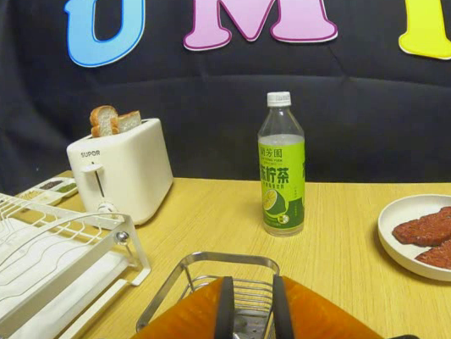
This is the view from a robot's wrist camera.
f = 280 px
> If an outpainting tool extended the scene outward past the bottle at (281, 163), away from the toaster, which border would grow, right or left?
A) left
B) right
B
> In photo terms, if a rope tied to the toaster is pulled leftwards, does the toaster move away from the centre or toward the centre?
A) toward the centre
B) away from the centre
B
